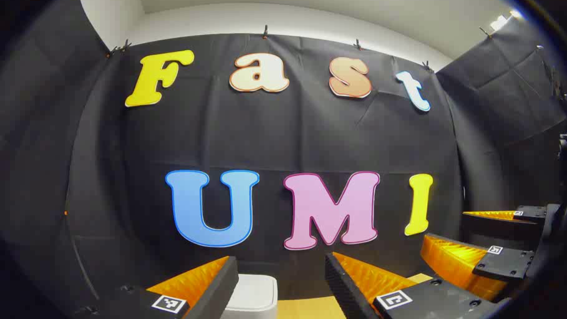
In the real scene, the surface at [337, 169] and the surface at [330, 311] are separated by 65.0 centimetres, point to point.
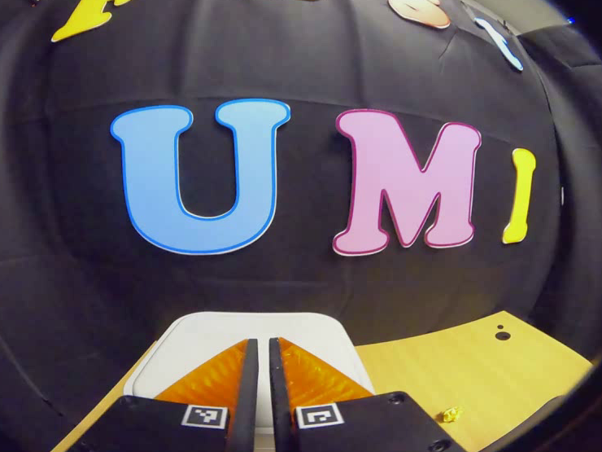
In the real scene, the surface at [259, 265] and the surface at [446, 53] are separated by 71.4 centimetres, point to point.
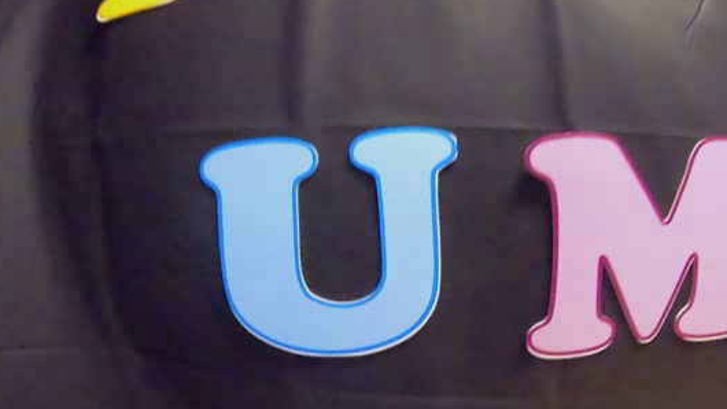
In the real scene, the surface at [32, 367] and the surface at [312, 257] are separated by 53.8 centimetres, point to point.
